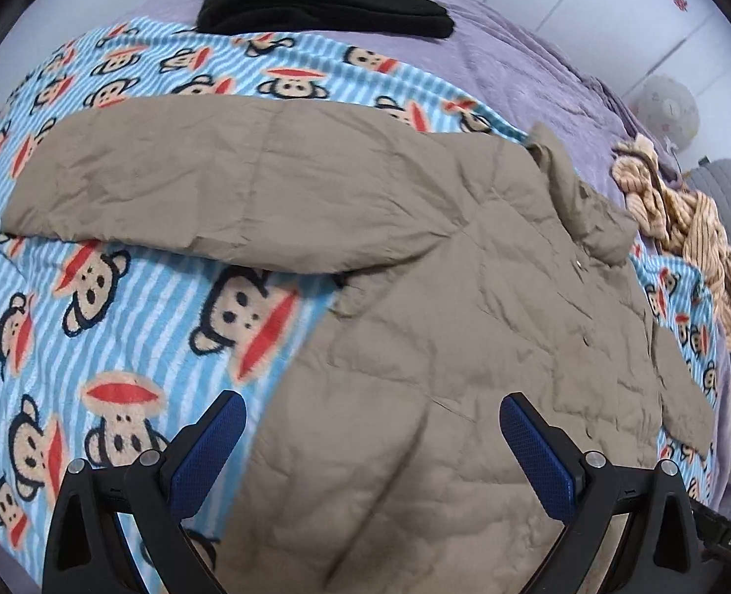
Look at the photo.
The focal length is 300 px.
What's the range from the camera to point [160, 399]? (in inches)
6.0
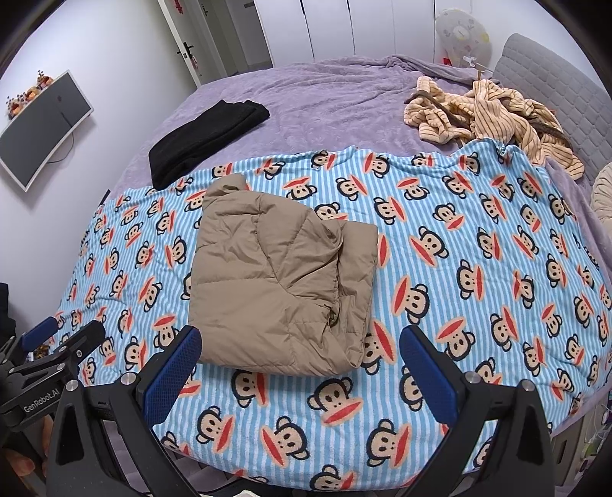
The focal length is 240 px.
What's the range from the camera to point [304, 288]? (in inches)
12.6
